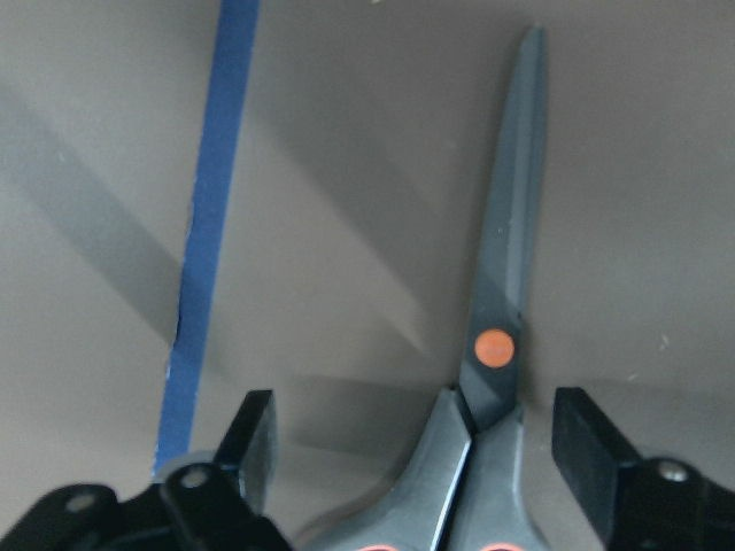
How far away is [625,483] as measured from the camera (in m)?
0.109

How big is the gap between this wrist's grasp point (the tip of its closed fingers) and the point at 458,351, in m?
0.023

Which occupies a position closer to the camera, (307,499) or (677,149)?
(677,149)

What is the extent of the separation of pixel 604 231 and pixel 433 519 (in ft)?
0.296

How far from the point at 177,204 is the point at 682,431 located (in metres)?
0.154

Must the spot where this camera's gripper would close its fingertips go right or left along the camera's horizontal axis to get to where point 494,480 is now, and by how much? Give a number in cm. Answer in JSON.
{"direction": "right", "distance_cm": 2.0}

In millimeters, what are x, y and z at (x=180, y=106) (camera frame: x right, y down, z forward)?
(-53, -45, 144)

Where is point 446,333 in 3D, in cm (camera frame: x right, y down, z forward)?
(1.9, 1.6, 14.9)

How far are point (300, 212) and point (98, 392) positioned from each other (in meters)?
0.082

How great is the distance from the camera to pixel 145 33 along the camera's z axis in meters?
0.141

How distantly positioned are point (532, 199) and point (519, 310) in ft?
0.096

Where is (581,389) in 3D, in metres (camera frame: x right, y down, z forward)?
(0.056, 0.031, 0.146)

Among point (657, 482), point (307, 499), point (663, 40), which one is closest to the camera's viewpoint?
point (657, 482)

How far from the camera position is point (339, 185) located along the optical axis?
0.144m

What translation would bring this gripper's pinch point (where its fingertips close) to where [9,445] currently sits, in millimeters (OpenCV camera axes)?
(-124, 14, 5)

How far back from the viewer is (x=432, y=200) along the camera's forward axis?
5.64 inches

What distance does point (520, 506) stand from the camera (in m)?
0.146

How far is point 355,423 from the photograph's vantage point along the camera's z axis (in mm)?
155

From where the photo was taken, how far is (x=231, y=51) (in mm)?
141

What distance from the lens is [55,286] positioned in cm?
15.5

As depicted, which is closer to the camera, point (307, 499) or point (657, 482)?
point (657, 482)

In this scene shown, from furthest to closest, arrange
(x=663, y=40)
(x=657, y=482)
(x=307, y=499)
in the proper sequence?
(x=307, y=499), (x=663, y=40), (x=657, y=482)

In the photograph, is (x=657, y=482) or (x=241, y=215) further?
(x=241, y=215)

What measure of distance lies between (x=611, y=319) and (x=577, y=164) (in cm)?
4.3

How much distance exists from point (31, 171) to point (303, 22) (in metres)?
0.086

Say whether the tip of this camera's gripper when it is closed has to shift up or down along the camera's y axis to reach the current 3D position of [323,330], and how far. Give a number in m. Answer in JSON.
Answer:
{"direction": "up", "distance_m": 0.023}

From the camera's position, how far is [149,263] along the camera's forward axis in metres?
0.152
